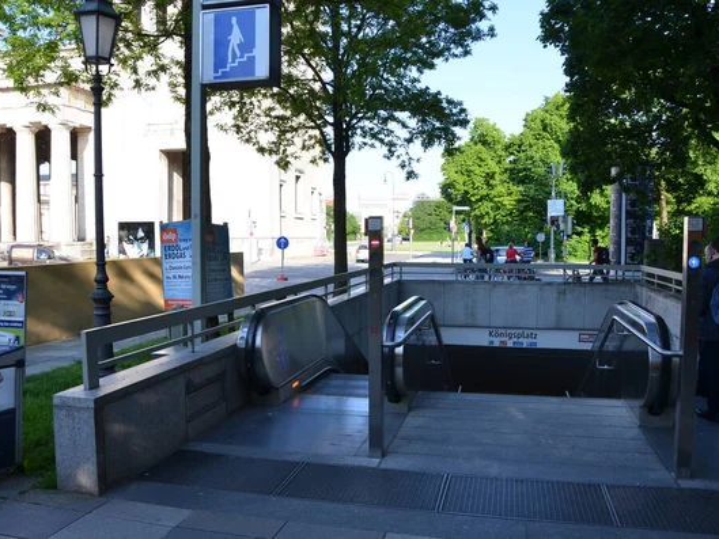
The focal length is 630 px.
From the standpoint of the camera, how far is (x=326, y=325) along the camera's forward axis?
9018 millimetres

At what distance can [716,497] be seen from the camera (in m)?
4.19

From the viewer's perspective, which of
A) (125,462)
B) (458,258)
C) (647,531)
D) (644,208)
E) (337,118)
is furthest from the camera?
(458,258)

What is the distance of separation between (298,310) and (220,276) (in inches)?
46.6

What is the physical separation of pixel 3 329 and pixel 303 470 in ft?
8.45

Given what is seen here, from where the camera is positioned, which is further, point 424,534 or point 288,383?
point 288,383

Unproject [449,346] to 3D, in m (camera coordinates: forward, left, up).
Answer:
(21.12, -3.03, -2.61)

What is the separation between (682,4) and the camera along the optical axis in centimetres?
1039

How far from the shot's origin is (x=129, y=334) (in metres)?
4.85

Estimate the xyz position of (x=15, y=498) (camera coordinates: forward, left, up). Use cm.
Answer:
(426, 231, -154)

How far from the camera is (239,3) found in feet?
22.3

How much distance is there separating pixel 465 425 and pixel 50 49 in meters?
10.0

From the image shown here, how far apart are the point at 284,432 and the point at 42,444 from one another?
79.8 inches

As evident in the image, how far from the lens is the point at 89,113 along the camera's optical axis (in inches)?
2207

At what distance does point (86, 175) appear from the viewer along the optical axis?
5810cm

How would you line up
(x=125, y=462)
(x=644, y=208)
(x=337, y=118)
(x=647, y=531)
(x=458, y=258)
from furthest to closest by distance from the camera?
(x=458, y=258)
(x=644, y=208)
(x=337, y=118)
(x=125, y=462)
(x=647, y=531)

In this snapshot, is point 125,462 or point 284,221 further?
point 284,221

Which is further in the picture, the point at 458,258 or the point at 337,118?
the point at 458,258

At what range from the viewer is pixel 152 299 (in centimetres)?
1568

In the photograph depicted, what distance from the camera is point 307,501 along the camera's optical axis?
420cm

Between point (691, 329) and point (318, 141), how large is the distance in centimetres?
1435

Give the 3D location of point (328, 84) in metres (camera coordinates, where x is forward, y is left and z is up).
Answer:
(15.85, 0.79, 4.66)

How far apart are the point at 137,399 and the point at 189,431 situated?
2.87 ft
